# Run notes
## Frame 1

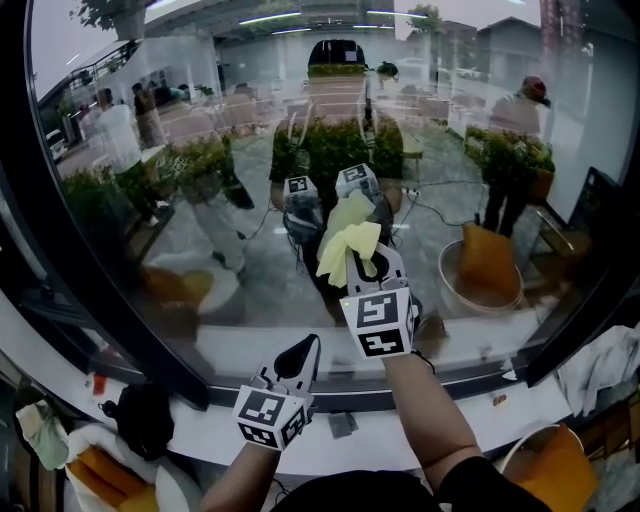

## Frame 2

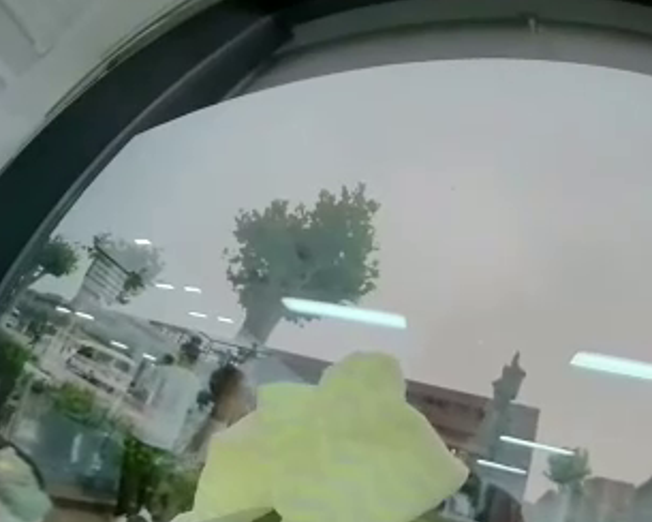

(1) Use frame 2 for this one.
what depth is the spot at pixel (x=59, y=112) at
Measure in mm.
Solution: 501
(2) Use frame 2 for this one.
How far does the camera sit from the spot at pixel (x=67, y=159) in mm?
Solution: 523
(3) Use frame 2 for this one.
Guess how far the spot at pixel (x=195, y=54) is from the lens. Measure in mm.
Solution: 777
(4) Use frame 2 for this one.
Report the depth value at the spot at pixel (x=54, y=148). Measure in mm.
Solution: 499
